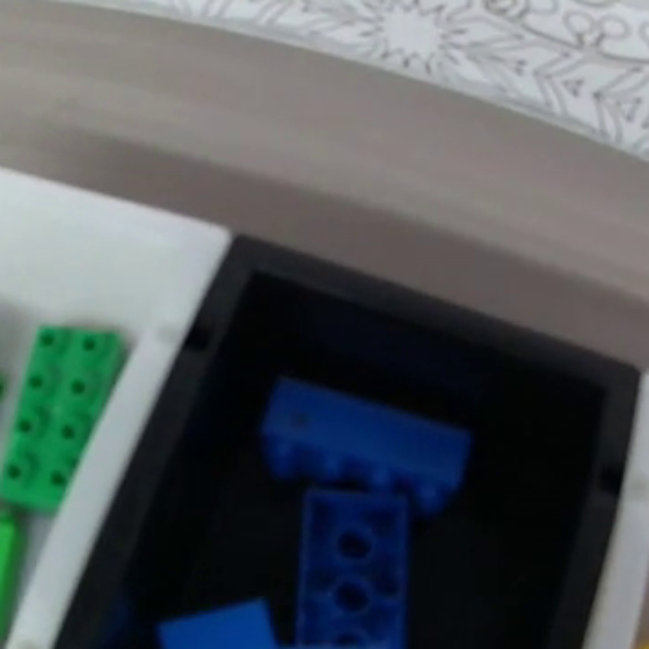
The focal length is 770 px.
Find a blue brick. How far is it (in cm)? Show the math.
Pixel: (323, 436)
Endpoints: (262, 422), (462, 479)
Apparent span = √((462 - 262)² + (479 - 422)²) = 208 px
Actual span ≈ 6.3 cm
Distance from the camera = focal length × actual span / apparent span = 770 × 6.3 / 208 = 23.3 cm
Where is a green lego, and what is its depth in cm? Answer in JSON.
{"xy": [75, 363], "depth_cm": 25.1}
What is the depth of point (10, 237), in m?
0.232
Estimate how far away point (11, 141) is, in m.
0.314
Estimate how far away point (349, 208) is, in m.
0.309
